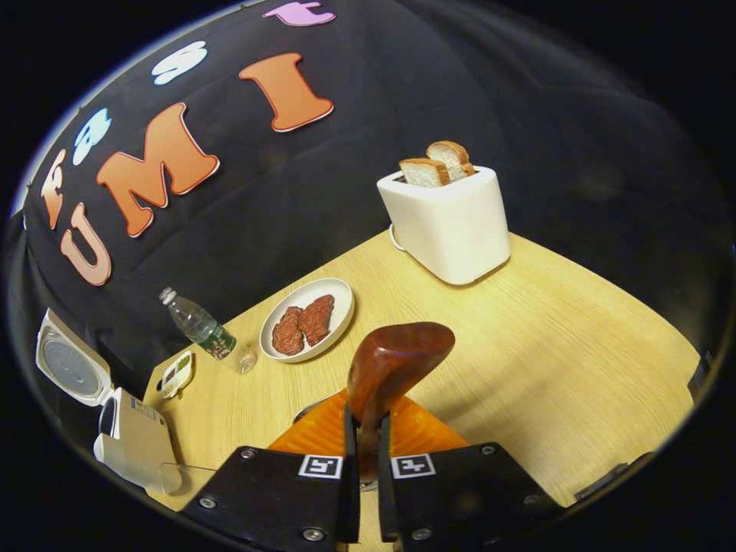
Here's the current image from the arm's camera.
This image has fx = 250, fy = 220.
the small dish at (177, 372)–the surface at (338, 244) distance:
63.3 cm
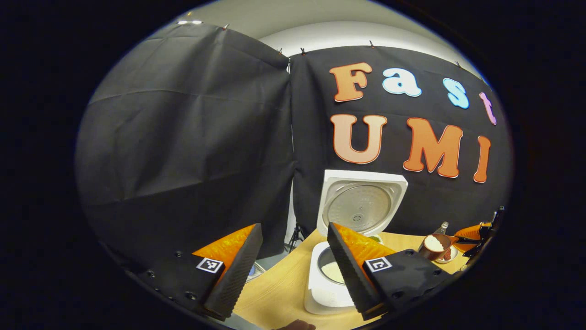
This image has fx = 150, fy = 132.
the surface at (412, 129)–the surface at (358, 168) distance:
40.2 cm
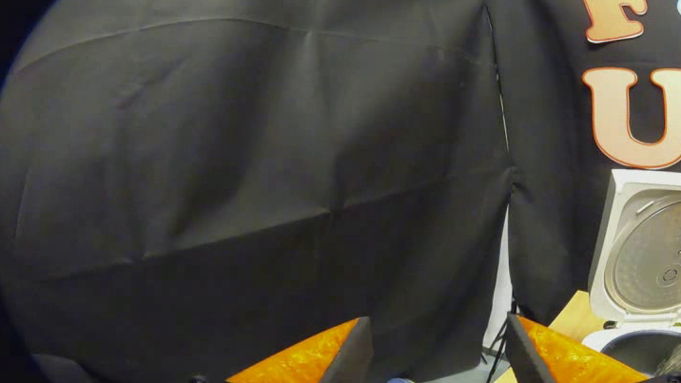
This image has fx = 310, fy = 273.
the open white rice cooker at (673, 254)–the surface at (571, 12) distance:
86.3 cm
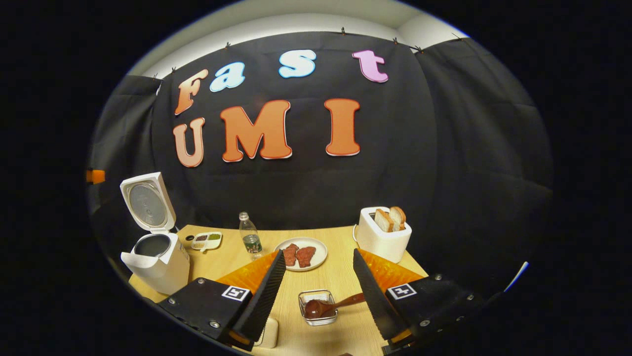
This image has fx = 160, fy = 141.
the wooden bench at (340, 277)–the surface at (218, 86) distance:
108.9 cm
